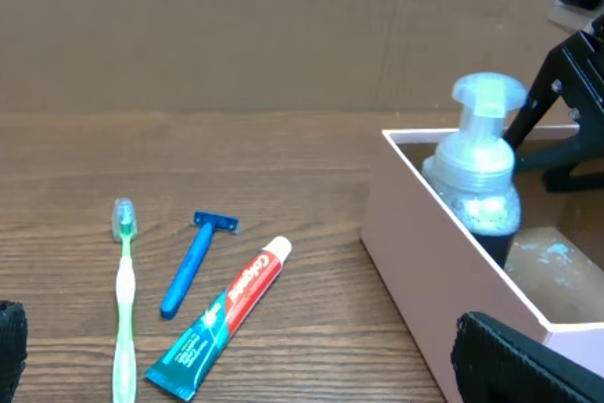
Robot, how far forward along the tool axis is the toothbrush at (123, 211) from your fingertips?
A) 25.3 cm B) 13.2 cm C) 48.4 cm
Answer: A
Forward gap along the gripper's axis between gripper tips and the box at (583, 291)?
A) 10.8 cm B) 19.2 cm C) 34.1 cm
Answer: B
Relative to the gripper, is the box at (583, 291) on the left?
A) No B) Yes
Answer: A
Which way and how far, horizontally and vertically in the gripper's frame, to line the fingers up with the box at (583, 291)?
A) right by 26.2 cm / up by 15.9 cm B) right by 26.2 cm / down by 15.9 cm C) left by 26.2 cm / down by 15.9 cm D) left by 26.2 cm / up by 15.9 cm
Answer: B
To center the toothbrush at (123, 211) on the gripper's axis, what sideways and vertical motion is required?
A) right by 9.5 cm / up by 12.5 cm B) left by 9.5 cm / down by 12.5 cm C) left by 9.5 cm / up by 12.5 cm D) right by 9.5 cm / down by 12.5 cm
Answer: B
